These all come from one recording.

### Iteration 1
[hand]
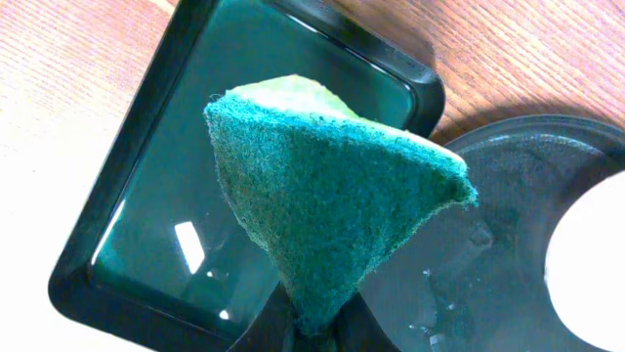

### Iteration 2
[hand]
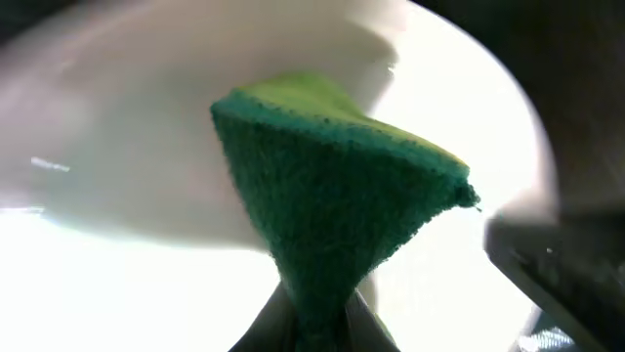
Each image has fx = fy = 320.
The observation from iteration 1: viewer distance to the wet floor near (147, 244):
25 centimeters.
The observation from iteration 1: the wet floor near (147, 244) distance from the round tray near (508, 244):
32 centimeters.
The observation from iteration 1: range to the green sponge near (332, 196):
6 centimeters.
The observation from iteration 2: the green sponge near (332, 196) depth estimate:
8 centimeters.
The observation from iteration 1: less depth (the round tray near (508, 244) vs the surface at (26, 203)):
The surface at (26, 203).
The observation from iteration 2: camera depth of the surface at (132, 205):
10 centimeters.
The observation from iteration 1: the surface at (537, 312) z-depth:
31 centimeters.
